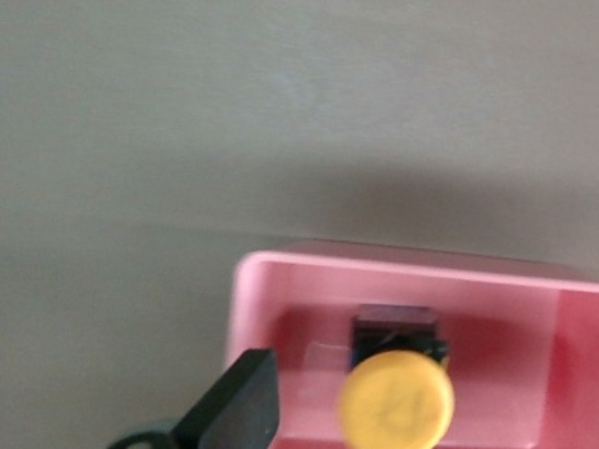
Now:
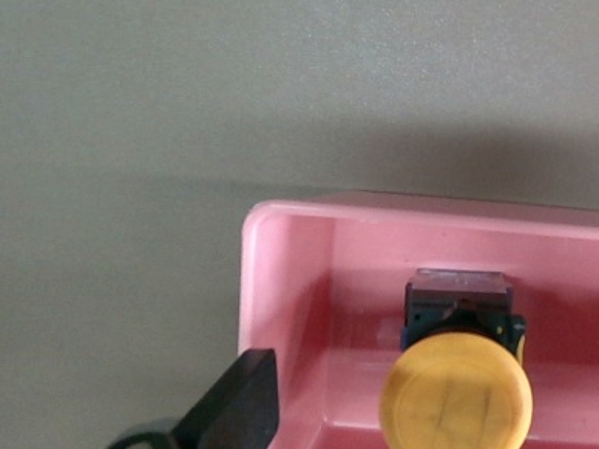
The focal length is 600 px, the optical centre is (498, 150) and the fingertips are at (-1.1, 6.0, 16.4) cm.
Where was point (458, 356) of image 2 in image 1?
[398, 368]
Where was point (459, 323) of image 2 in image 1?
[398, 344]
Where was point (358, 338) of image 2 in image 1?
[309, 360]
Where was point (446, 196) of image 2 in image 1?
[387, 245]
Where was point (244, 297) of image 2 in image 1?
[233, 325]
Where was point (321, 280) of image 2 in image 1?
[283, 312]
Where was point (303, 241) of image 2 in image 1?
[274, 282]
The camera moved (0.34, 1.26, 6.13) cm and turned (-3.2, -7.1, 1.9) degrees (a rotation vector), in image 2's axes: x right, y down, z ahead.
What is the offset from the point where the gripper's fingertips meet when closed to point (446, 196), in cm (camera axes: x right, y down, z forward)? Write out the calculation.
Match in image 1: (387, 245)
Lens distortion: small, but the shift is too small to rely on once the turn is undone
Estimated depth ≈ 22.6 cm
Right of the camera = (x - centre x) · depth / focal length = (446 - 498) · 22.6 / 600 = -2.0 cm
Down from the camera = (y - centre y) · depth / focal length = (196 - 150) · 22.6 / 600 = 1.7 cm
From the fingertips = (right, down, depth) - fingertips = (-2.0, 1.7, 22.6) - (-1.1, 6.0, 16.4) = (-0.9, -4.3, 6.2) cm
Between the fingers? no
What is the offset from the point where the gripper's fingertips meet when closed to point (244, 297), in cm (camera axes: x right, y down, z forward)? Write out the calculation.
Match in image 1: (233, 325)
Lens distortion: small
Corrected for the turn = (233, 325) rotated by (3.2, 7.1, -1.9) degrees = (326, 289)
Disparity in x = 326 - 244 = 82 px
Pixels from centre = 326 - 498 = -172 px
Depth = (focal length · move right - pixels from centre · move ahead) / disparity = (600 · 0.34 - (-172) · 6.13) / 82 = (204 - (-1054.36)) / 82 = 1258.36 / 82 = 15.3 cm
Right of the camera = (x - centre x) · depth / focal length = (244 - 498) · 15.3 / 600 = -6.5 cm
Down from the camera = (y - centre y) · depth / focal length = (297 - 150) · 15.3 / 600 = 3.7 cm
From the fingertips = (right, down, depth) - fingertips = (-6.5, 3.7, 15.3) - (-1.1, 6.0, 16.4) = (-5.4, -2.3, -1.1) cm
Between the fingers? no
